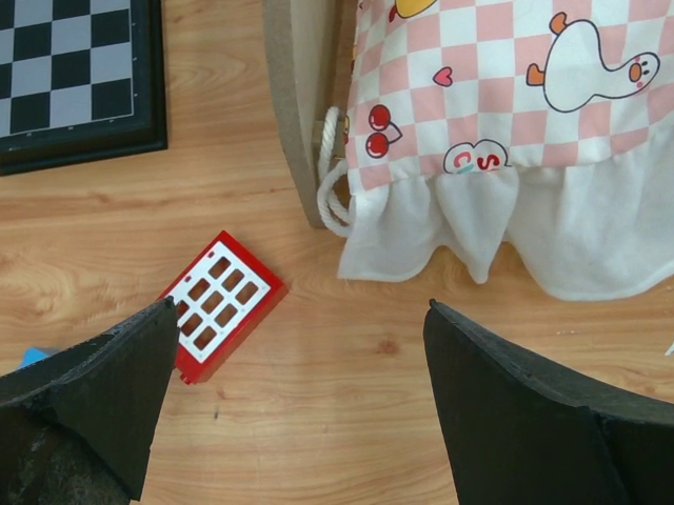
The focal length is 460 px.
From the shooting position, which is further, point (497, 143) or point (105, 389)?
point (497, 143)

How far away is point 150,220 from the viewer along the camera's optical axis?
1.238 ft

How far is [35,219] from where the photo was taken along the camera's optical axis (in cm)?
38.0

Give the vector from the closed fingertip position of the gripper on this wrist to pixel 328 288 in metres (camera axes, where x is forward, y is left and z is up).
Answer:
(0.211, -0.004, -0.010)

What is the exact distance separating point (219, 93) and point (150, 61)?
63 millimetres

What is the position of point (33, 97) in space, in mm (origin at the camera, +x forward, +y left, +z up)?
(367, 258, 132)

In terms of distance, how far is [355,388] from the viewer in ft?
1.116

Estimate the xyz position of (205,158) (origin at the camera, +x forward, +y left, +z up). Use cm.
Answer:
(39.1, 11.5, 8.2)

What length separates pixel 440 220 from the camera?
0.285 m

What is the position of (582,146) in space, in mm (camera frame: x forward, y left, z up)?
(231, -120, 52)

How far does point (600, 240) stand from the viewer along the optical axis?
0.864ft

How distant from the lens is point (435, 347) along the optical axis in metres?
0.138

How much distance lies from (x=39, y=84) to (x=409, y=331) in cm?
37.0

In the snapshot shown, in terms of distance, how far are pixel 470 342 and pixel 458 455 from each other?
0.031m

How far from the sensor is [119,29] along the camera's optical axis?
15.03 inches

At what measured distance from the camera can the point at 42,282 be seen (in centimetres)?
36.5

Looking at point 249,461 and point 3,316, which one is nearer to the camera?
point 249,461

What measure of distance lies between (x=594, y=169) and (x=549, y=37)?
0.236ft

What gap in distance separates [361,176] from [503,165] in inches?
2.90

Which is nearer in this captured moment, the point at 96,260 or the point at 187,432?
the point at 187,432

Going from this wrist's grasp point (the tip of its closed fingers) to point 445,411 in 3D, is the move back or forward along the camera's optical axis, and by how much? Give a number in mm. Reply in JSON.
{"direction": "back", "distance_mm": 22}

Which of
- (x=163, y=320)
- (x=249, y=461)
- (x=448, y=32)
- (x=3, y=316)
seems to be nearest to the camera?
(x=163, y=320)

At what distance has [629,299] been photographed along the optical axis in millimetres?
354

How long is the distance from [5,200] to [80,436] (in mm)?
403

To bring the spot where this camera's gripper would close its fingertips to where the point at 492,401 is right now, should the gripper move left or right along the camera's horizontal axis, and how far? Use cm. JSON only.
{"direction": "right", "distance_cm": 4.5}

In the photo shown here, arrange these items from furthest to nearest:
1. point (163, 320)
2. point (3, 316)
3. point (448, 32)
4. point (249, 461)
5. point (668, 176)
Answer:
point (3, 316) → point (249, 461) → point (668, 176) → point (448, 32) → point (163, 320)

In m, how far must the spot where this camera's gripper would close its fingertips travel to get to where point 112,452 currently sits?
0.070
